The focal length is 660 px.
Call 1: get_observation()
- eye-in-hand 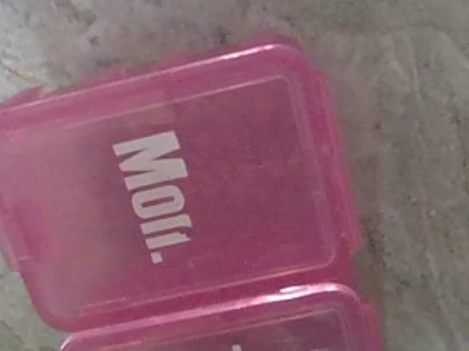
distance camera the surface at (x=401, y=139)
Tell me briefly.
3.6 inches, roughly.
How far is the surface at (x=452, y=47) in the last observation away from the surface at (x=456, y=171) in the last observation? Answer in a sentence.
It comes to 0.7 inches.
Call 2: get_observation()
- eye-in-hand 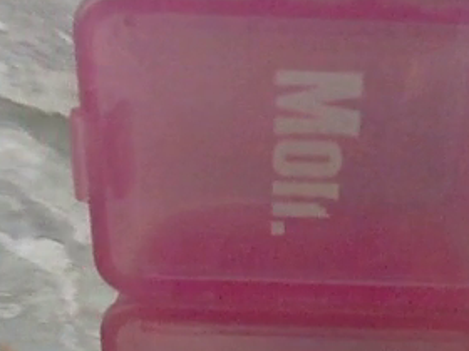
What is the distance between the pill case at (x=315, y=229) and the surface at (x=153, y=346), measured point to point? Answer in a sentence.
It's about 0.8 inches.
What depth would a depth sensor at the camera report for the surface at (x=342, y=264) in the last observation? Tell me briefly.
About 2.3 inches from the camera.
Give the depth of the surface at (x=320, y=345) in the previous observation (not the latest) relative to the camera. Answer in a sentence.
It's roughly 3.2 inches from the lens.
